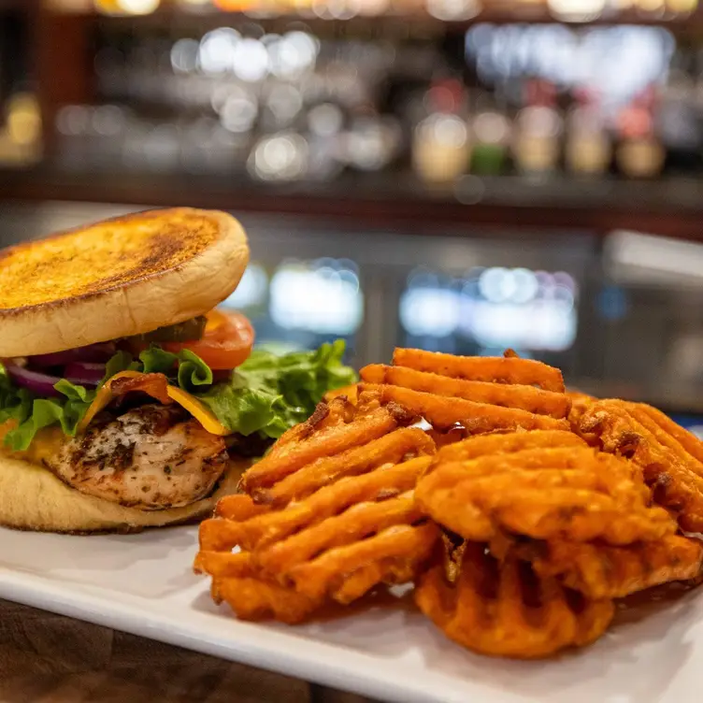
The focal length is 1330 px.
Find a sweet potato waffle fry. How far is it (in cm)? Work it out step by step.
Pixel: (538, 493)
Opposite edges: (421, 480), (667, 513)
Apparent size = sqrt((667 - 421)^2 + (513 - 480)^2) = 248 px
Actual size: about 6.8 cm
Distance = focal length * actual size / apparent size = 1330 * 6.8 / 248 = 36.5 cm
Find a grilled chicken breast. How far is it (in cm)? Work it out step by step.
Pixel: (143, 459)
Opposite edges: (44, 461), (225, 457)
Apparent size = sqrt((225 - 44)^2 + (461 - 457)^2) = 181 px
Actual size: about 6.1 cm
Distance = focal length * actual size / apparent size = 1330 * 6.1 / 181 = 44.8 cm
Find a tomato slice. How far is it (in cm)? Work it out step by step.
Pixel: (221, 341)
Opposite edges: (166, 351), (253, 333)
Apparent size = sqrt((253 - 166)^2 + (351 - 333)^2) = 89 px
Actual size: about 3.2 cm
Distance = focal length * actual size / apparent size = 1330 * 3.2 / 89 = 47.8 cm
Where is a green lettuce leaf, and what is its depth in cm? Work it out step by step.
Pixel: (278, 390)
Opposite edges: (214, 412), (349, 367)
Apparent size = sqrt((349 - 214)^2 + (412 - 367)^2) = 142 px
Actual size: about 5.5 cm
Distance = focal length * actual size / apparent size = 1330 * 5.5 / 142 = 51.5 cm
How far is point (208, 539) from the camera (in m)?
0.39
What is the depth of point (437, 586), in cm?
37.7
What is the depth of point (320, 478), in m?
0.39
